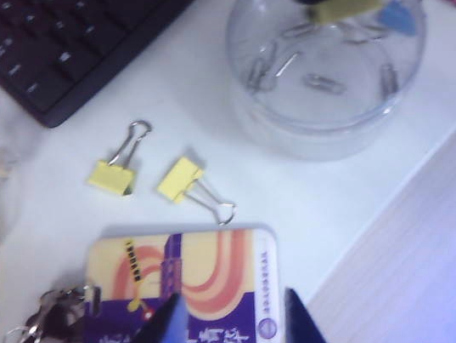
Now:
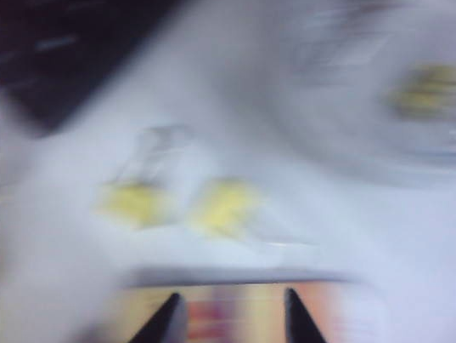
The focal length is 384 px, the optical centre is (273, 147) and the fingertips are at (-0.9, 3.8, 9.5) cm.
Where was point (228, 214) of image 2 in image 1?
[182, 183]
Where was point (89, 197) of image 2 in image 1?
[83, 174]
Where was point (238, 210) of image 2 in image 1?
[189, 180]
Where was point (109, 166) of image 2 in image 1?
[102, 149]
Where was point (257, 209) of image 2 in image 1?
[203, 179]
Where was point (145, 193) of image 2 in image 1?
[125, 169]
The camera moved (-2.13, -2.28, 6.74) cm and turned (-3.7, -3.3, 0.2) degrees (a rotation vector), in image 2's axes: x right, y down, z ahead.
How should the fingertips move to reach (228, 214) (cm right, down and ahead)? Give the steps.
Match in image 1: (182, 183)
Lens distortion: small
With the camera's turn undone = (182, 183) rotated by (3.7, 3.3, -0.2) degrees = (205, 158)
Parallax in y = 158 − 214 = -56 px
Pixels from centre = 158 − 147 = 11 px
Depth = (focal length × move down − pixels from centre × move ahead) / parallax = (384 × (-2.28) − 11 × 6.74) / (-56) = (-875.52 − 74.14) / (-56) = -949.66 / (-56) = 17.0 cm
Right of the camera = (x − centre x) × depth / focal length = (228 − 273) × 17.0 / 384 = -2.0 cm
Down from the camera = (y − centre y) × depth / focal length = (214 − 147) × 17.0 / 384 = 3.0 cm
Offset = (right, down, depth) − fingertips = (-2.0, 3.0, 17.0) − (-0.9, 3.8, 9.5) = (-1.1, -0.8, 7.5) cm
Between the fingers? no
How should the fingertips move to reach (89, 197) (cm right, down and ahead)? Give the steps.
Match in image 1: (83, 174)
Lens distortion: small
With the camera's turn undone = (83, 174) rotated by (3.7, 3.3, -0.2) degrees = (110, 149)
Parallax in y = 149 − 197 = -48 px
Pixels from centre = 149 − 147 = 2 px
Depth = (focal length × move down − pixels from centre × move ahead) / parallax = (384 × (-2.28) − 2 × 6.74) / (-48) = (-875.52 − 13.48) / (-48) = -889 / (-48) = 18.5 cm
Right of the camera = (x − centre x) × depth / focal length = (89 − 273) × 18.5 / 384 = -8.9 cm
Down from the camera = (y − centre y) × depth / focal length = (197 − 147) × 18.5 / 384 = 2.4 cm
Offset = (right, down, depth) − fingertips = (-8.9, 2.4, 18.5) − (-0.9, 3.8, 9.5) = (-8.0, -1.4, 9.0) cm
Between the fingers? no
